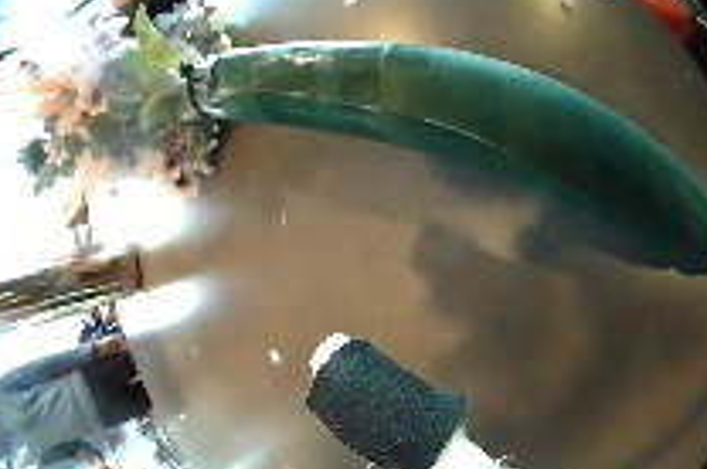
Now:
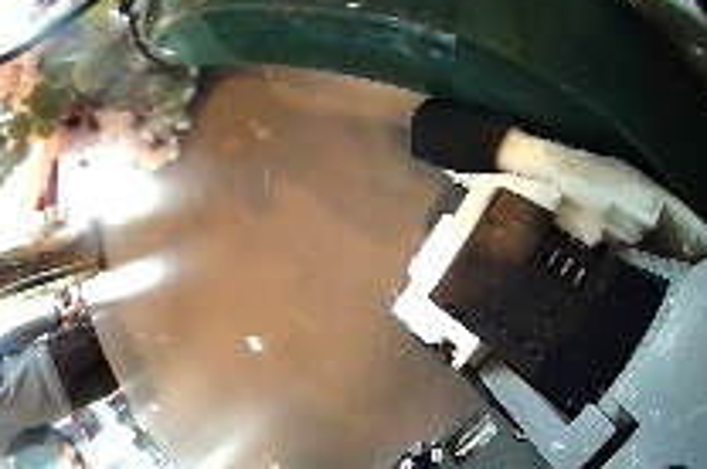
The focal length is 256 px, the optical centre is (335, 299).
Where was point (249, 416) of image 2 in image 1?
[271, 430]
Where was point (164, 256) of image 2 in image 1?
[198, 279]
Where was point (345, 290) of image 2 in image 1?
[359, 314]
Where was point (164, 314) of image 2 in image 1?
[197, 331]
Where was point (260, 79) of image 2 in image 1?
[283, 124]
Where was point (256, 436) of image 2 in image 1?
[277, 451]
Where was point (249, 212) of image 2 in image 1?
[276, 243]
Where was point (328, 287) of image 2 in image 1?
[345, 311]
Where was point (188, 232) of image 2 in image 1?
[221, 259]
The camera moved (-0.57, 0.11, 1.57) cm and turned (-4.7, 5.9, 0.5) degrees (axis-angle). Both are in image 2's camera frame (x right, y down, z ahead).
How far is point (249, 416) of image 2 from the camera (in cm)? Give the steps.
In image 1: (271, 430)
Lens distortion: too large to triangulate
Depth by eye ~ 20.3 cm
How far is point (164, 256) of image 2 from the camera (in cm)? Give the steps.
In image 1: (198, 279)
Lens distortion: too large to triangulate
Depth by eye ~ 19.8 cm
